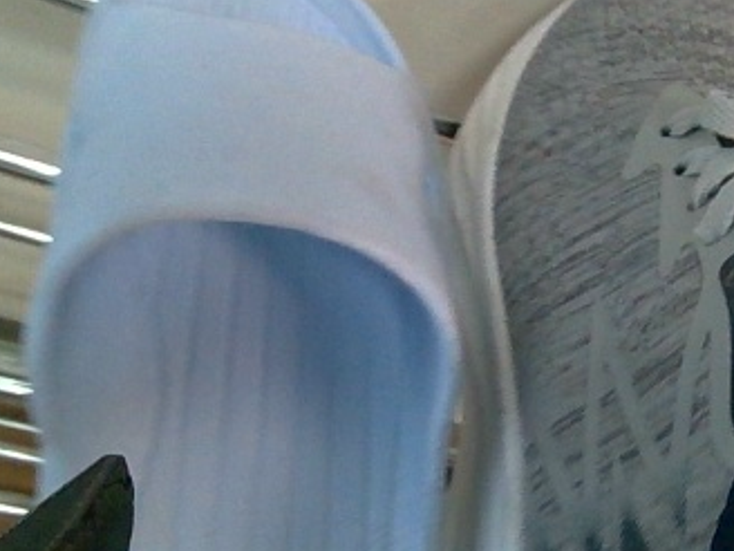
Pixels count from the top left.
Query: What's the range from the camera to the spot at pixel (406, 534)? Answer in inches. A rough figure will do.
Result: 8 in
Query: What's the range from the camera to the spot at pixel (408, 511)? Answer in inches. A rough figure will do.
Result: 8 in
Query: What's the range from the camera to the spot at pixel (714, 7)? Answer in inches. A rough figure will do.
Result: 10 in
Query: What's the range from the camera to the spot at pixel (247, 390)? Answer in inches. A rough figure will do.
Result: 8 in
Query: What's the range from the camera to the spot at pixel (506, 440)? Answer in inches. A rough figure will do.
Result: 8 in
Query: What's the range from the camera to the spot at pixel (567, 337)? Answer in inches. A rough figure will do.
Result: 8 in
